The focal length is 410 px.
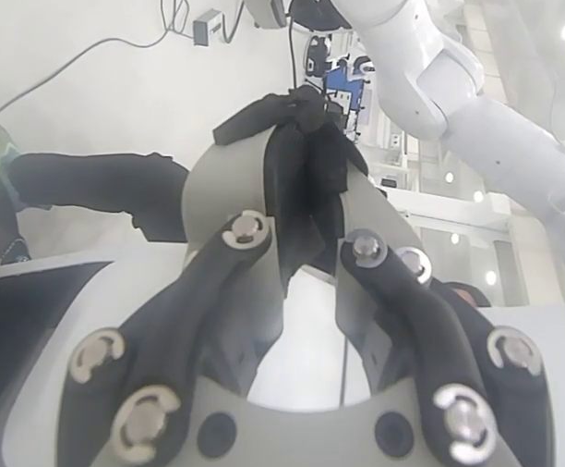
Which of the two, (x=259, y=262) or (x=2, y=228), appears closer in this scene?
(x=259, y=262)

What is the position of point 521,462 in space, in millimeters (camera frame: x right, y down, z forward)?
(37, 33, 68)

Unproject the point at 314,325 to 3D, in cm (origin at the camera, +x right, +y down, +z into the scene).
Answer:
(2.4, 5.6, 29.8)

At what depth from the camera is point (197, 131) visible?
2.422 metres

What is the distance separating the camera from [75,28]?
1249 millimetres

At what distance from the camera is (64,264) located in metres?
0.455

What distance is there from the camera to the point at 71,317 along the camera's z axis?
328 millimetres

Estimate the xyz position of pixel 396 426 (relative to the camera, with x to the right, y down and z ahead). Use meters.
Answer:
(0.018, 0.028, 0.069)

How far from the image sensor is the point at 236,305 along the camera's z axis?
9.4 centimetres

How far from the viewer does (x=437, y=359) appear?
0.073 meters

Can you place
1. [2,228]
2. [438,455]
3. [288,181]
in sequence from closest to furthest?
[438,455] < [288,181] < [2,228]

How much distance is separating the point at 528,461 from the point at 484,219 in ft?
18.209

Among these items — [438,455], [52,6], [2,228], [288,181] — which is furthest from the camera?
[52,6]

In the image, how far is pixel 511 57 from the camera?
5054 millimetres

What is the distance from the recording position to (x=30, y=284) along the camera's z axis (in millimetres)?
512

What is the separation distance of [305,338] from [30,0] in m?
1.259

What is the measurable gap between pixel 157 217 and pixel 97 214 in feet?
2.035

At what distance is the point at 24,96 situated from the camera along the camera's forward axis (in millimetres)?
1164

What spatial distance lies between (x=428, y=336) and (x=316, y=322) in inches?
8.88

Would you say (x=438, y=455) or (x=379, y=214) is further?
(x=379, y=214)

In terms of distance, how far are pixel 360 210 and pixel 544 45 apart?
20.940 feet

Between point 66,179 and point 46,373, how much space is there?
894 mm

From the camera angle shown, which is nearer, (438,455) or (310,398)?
(438,455)
